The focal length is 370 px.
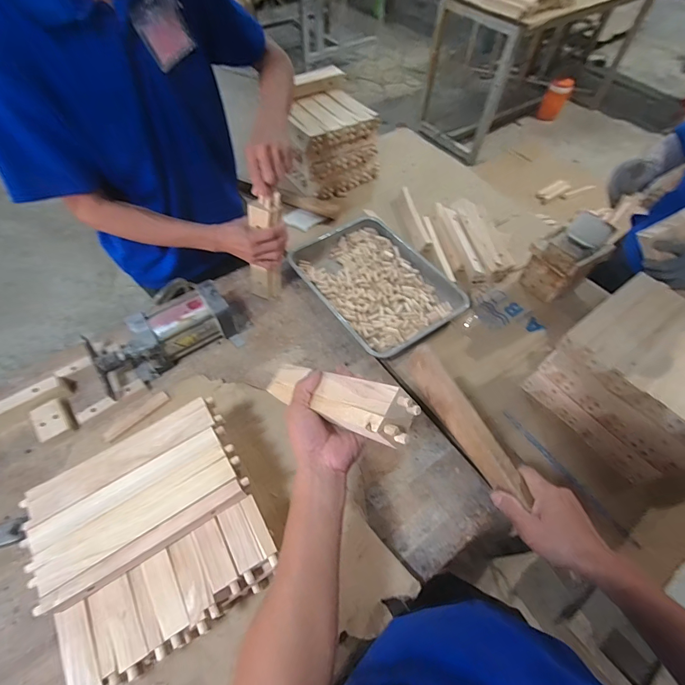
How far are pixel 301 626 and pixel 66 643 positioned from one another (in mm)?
318

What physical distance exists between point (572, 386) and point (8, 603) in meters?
0.98

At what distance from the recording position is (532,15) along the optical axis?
1.91 meters

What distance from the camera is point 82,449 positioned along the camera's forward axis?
2.241 ft

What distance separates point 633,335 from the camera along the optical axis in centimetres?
63.0

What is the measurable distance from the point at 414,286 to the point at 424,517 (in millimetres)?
528

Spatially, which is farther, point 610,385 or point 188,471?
point 610,385

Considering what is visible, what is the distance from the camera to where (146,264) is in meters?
0.87

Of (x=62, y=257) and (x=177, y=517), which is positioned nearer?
(x=177, y=517)

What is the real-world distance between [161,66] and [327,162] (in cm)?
50.7

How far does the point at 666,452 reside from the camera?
1.958 feet

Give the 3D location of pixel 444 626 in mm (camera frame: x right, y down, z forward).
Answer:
(115, 320, 418)

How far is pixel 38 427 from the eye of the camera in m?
0.68

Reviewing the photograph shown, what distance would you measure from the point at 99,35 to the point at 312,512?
2.406 feet

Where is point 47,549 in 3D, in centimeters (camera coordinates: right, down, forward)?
(-36.2, 25.5, 45.5)

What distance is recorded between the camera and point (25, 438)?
2.228 ft

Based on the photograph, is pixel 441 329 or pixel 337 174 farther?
pixel 337 174

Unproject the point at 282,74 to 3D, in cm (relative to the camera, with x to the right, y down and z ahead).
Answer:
(-11.9, -53.1, 73.5)

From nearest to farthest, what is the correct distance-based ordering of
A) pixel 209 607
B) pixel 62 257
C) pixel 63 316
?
pixel 209 607
pixel 63 316
pixel 62 257

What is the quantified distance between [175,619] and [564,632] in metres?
1.26

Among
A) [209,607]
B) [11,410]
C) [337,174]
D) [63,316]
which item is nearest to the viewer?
[209,607]

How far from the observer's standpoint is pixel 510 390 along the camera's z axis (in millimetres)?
794

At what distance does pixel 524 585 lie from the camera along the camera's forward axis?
4.120 ft
